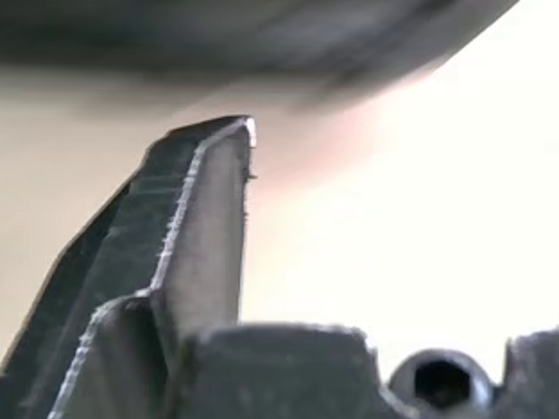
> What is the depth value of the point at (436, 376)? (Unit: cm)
Around 6.2cm.
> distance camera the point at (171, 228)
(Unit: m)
0.072m or so.
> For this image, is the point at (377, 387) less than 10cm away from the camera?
Yes
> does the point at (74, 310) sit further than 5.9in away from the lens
No
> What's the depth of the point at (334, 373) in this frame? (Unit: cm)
It's 5.7cm away.
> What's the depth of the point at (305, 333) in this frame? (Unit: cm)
Somewhere near 6.0cm.
